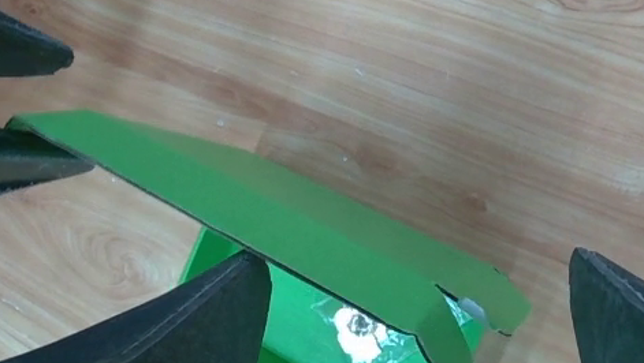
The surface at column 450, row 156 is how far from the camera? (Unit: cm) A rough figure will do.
25 cm
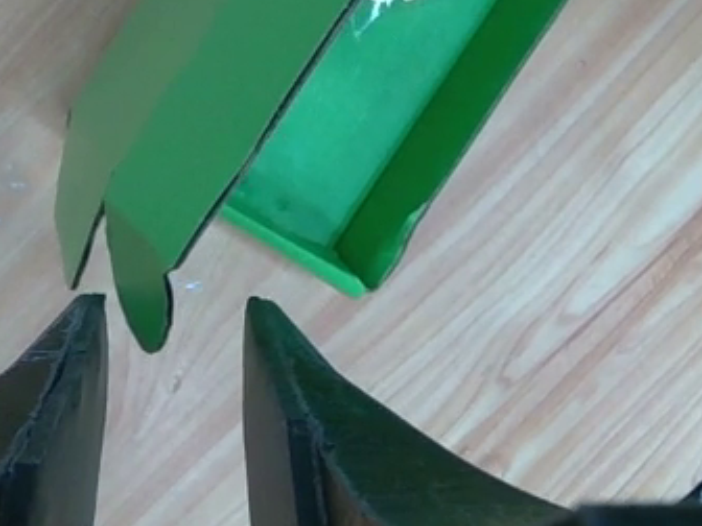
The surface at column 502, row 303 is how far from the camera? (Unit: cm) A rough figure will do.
26 cm
